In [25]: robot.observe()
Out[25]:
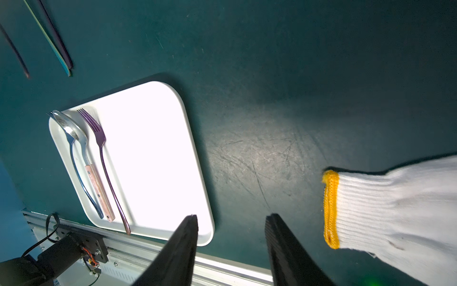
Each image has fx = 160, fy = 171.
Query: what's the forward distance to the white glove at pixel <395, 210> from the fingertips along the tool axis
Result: 4.0 cm.
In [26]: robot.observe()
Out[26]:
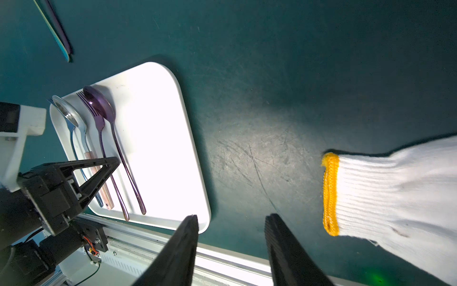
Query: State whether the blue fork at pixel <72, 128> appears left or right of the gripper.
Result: Left.
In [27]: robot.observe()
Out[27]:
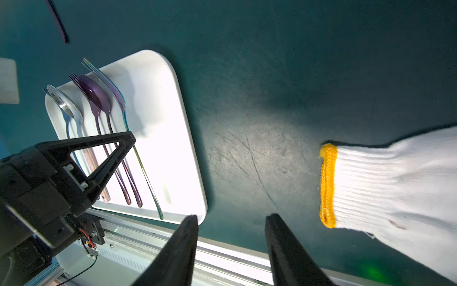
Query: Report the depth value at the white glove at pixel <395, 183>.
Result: 13.0 cm.
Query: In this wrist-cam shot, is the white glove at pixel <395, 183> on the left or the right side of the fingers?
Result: Right.
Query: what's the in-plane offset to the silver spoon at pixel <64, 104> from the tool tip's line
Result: Left by 27.8 cm, then up by 1.8 cm.
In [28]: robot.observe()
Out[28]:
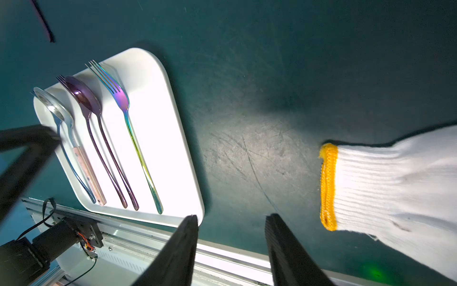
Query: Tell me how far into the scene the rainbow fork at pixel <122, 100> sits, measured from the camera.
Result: 20.7 cm.
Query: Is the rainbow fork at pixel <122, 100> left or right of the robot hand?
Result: Left.
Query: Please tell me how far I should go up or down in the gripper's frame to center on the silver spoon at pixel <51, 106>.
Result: Up by 1.8 cm.
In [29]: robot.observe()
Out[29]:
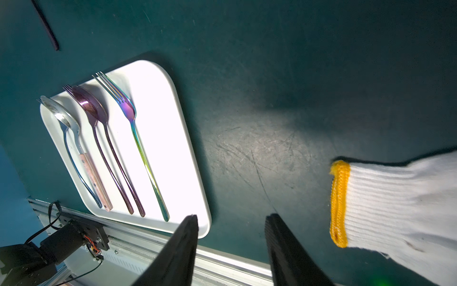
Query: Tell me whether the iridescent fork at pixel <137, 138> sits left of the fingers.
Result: Yes.
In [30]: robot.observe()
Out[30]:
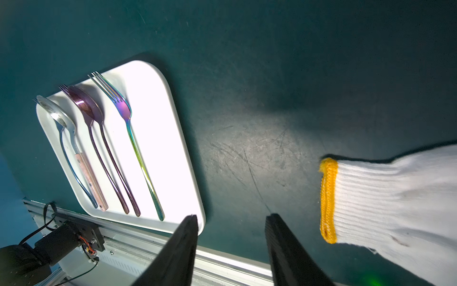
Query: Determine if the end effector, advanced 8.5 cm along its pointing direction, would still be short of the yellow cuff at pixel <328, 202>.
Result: No.
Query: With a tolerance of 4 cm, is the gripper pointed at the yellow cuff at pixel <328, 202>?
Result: No.
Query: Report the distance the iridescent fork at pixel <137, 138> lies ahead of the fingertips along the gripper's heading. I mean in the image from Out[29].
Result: 13.7 cm.
